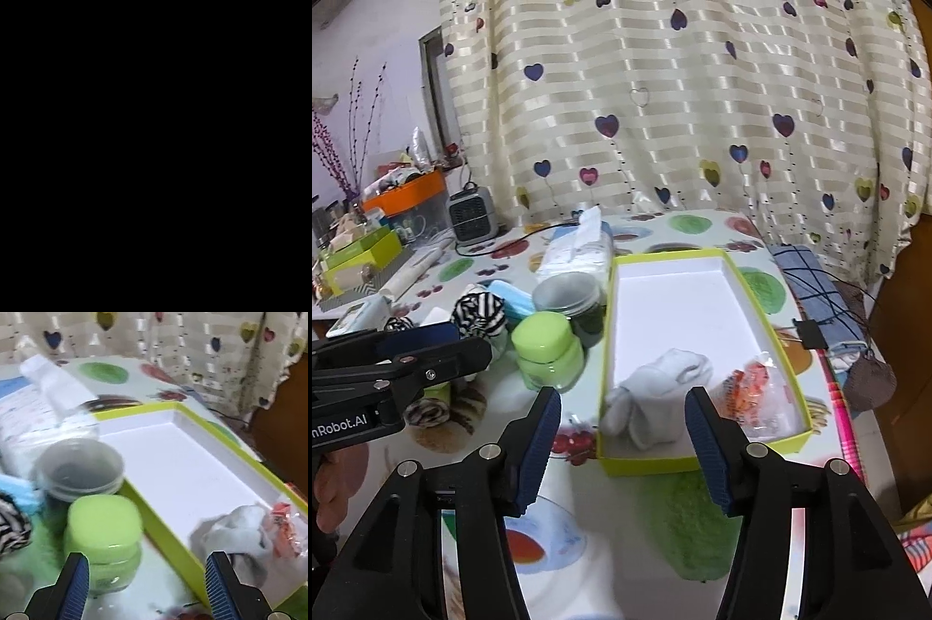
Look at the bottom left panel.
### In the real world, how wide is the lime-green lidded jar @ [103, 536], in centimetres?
Measured across, the lime-green lidded jar @ [103, 536] comes to 5.1 centimetres.

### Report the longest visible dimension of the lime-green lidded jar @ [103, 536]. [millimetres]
From one end to the other, the lime-green lidded jar @ [103, 536] is roughly 72 millimetres.

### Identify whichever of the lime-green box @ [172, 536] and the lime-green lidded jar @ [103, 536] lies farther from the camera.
Comparing how far the lime-green box @ [172, 536] and the lime-green lidded jar @ [103, 536] are from the camera, the farther is the lime-green box.

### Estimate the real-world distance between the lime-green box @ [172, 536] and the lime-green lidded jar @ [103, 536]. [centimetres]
The lime-green box @ [172, 536] and the lime-green lidded jar @ [103, 536] sit about 6.7 centimetres from each other.

